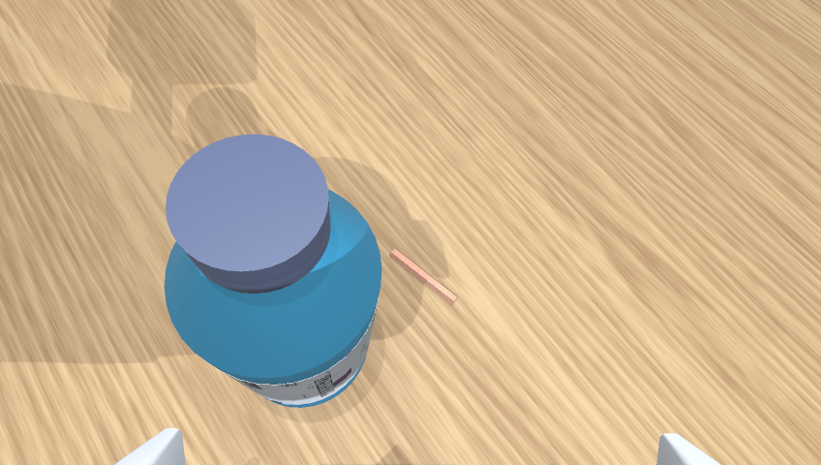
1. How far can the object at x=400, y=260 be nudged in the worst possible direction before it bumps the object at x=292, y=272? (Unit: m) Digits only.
0.026
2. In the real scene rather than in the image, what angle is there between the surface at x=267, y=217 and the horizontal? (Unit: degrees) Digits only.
0
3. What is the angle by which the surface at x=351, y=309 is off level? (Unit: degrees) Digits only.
59
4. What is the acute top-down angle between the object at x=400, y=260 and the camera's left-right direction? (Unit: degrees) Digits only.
38
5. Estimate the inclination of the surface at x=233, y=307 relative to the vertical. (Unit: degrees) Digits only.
31
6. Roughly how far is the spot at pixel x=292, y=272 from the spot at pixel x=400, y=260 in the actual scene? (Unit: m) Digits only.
0.130
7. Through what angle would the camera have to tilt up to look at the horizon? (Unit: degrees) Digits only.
64
